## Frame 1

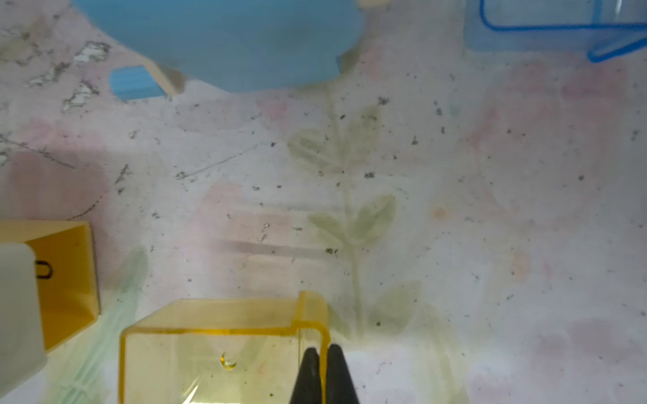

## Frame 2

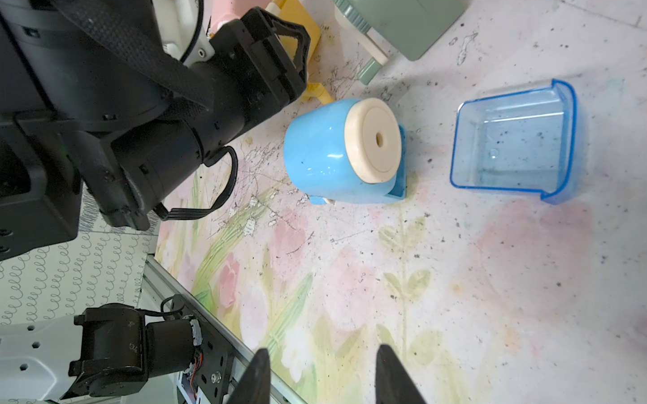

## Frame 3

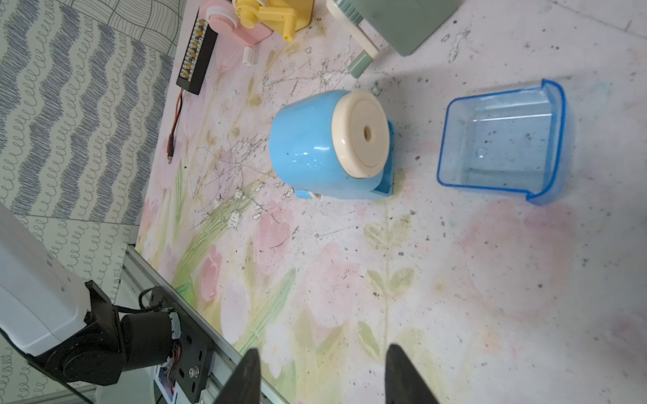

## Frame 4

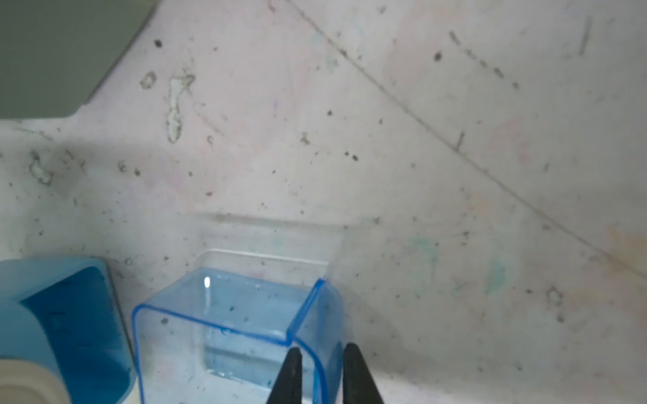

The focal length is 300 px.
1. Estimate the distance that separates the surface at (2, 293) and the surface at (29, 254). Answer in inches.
1.7 in
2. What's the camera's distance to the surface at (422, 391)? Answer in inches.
4.0 in
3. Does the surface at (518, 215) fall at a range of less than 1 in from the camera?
no
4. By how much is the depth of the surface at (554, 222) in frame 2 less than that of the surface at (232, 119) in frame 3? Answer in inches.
9.7 in
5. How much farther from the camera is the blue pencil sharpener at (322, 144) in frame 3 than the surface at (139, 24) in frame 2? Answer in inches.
1.8 in
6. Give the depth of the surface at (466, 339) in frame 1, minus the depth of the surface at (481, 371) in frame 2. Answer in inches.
-2.0 in
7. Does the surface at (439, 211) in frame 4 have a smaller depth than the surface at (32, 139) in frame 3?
yes
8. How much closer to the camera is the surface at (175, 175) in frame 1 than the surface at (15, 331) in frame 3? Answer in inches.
5.5 in
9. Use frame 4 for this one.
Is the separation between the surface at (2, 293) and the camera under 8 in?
yes
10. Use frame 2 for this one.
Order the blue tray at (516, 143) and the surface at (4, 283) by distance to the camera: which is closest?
the blue tray at (516, 143)
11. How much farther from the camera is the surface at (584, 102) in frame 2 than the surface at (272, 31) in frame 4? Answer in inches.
3.1 in
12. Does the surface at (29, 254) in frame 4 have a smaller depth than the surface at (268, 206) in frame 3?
yes
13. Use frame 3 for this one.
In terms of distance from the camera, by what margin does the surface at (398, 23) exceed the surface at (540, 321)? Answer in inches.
1.7 in
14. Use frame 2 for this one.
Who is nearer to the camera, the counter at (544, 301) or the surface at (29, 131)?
the surface at (29, 131)
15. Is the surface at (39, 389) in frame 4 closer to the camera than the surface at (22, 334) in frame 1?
yes
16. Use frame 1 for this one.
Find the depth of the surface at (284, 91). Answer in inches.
4.9 in
